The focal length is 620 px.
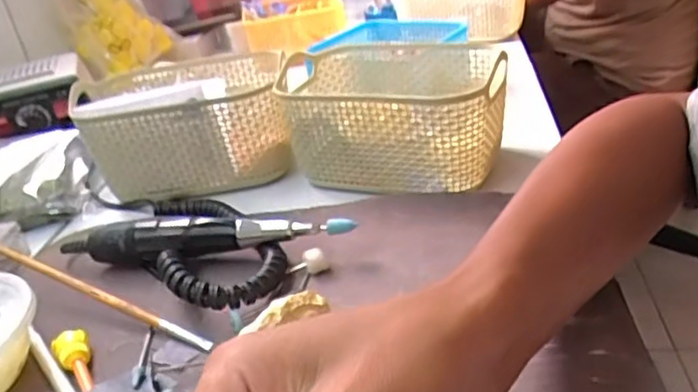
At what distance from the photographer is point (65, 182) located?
510 mm

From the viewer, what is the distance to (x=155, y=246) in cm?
40.9

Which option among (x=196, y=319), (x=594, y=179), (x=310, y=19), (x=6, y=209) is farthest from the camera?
(x=310, y=19)

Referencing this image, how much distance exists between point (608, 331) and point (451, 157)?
160 mm

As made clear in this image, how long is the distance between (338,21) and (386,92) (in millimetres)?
317

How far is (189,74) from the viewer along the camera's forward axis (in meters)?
0.566

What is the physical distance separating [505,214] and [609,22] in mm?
1064

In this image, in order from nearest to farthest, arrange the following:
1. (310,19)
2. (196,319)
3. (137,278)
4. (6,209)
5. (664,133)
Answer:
1. (664,133)
2. (196,319)
3. (137,278)
4. (6,209)
5. (310,19)

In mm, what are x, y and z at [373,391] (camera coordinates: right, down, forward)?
(7, 56, 176)

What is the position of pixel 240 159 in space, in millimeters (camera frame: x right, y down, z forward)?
(-85, -29, 489)

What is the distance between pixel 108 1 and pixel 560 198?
768 mm

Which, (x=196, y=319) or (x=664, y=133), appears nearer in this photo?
(x=664, y=133)

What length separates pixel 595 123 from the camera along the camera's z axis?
1.130ft

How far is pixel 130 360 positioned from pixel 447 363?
0.721ft

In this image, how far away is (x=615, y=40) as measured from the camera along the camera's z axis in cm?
119.1

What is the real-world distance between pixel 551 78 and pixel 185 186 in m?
0.943

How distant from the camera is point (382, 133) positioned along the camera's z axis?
0.429 m

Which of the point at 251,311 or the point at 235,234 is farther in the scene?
the point at 235,234

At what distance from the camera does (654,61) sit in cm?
117.1

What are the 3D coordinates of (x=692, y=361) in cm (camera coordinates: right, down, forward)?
(72.1, 34.7, 126.9)

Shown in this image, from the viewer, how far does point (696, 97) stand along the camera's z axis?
0.340 m

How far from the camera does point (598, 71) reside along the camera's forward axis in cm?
121.7

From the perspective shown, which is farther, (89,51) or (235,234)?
(89,51)
